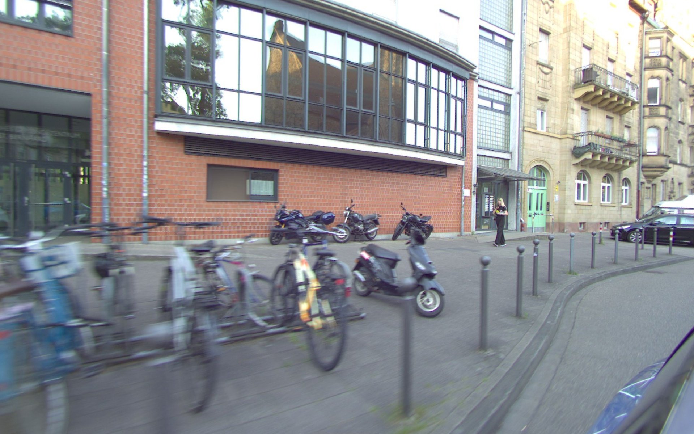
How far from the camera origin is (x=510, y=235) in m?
15.9

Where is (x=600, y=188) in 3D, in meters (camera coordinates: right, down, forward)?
(15.92, -1.72, 22.73)

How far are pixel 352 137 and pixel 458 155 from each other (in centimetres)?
572

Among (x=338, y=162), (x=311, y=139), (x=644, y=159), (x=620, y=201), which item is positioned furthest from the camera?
(x=644, y=159)

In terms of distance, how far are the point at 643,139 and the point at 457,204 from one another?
20713mm

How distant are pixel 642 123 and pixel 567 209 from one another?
12.7m

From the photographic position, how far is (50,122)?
40.4 ft

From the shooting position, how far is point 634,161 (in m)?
23.6

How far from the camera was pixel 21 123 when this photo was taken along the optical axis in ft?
40.9

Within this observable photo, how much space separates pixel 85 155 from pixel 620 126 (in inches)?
1156

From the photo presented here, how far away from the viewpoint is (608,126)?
23.1 metres

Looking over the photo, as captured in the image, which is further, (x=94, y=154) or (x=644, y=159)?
(x=644, y=159)

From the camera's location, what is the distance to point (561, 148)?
20879 millimetres

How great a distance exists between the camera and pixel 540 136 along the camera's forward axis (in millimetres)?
19671

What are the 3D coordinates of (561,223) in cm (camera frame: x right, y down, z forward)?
(1242, 38, 2099)

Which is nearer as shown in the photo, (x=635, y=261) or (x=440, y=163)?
(x=635, y=261)

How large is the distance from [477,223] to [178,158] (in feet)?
53.8

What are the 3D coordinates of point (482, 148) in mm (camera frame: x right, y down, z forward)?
(6607, -3186, 17517)

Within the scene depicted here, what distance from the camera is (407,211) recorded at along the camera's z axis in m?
13.4

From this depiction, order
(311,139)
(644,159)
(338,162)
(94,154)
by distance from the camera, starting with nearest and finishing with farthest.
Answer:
1. (94,154)
2. (311,139)
3. (338,162)
4. (644,159)

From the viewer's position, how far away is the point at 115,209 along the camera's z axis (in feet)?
30.3

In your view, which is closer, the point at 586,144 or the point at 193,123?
the point at 193,123

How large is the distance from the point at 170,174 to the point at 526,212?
17.1 meters
